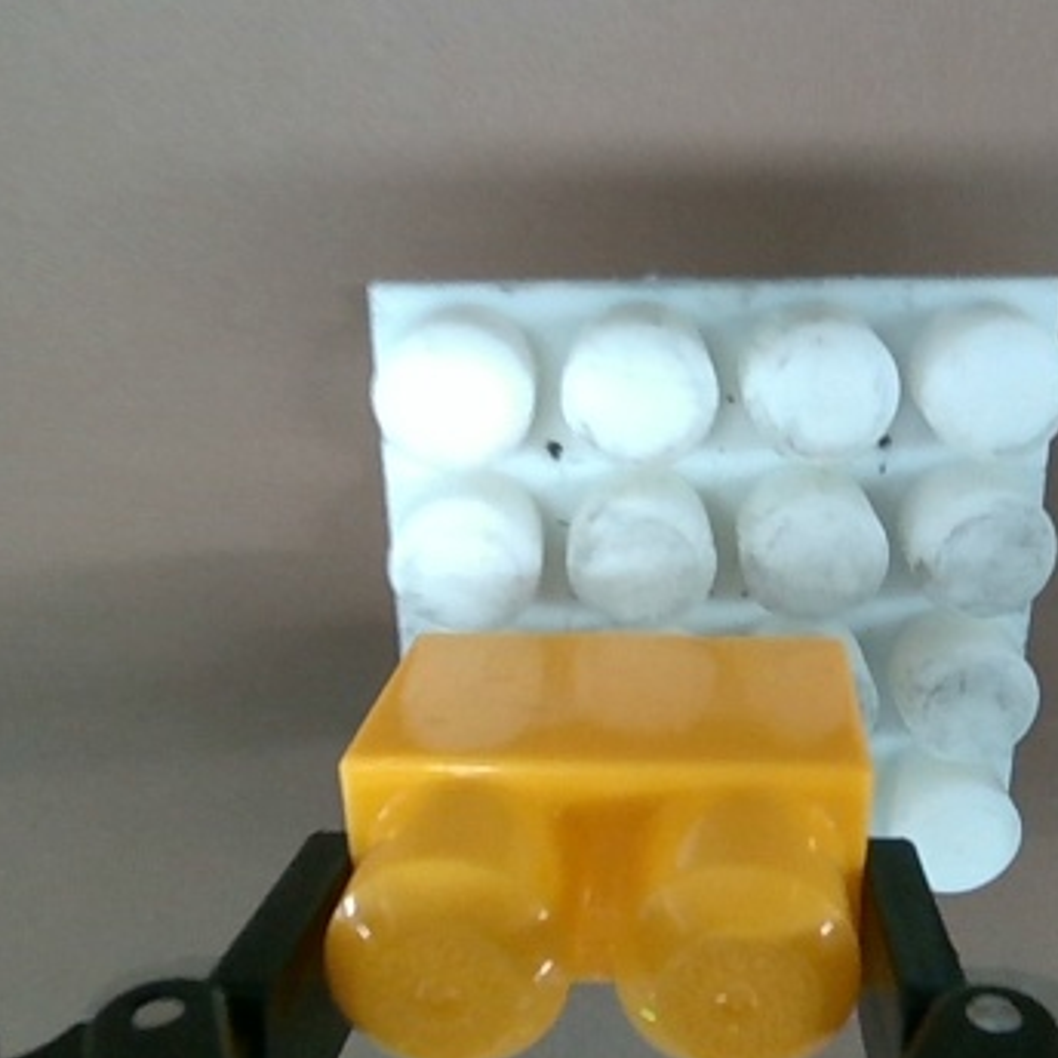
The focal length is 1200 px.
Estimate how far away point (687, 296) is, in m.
0.22
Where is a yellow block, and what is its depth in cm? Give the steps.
Pixel: (632, 810)
Edge pixels: (351, 846), (861, 857)
Apparent size = sqrt((861 - 351)^2 + (857 - 846)^2) = 510 px
Physical size ≈ 6.2 cm
Distance from the camera = focal length * physical size / apparent size = 1200 * 6.2 / 510 = 14.6 cm
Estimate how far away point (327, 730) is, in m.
0.26
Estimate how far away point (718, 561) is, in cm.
22.6
